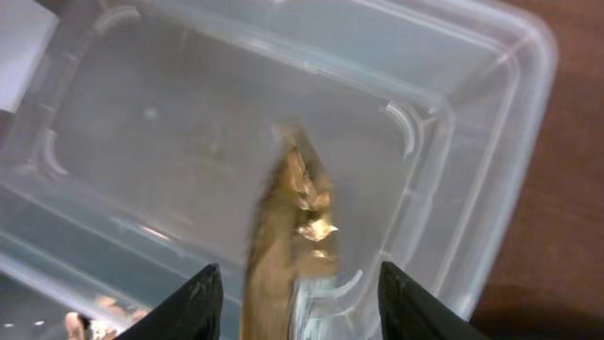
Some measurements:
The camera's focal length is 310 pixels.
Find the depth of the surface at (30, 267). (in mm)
248 millimetres

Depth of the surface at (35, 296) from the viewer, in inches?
9.6 inches

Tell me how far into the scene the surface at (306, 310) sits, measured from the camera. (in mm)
223 millimetres

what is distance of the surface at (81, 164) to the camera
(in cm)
25.5 centimetres

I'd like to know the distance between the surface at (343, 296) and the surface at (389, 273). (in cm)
14.9 centimetres

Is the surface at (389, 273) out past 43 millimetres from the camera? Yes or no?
yes

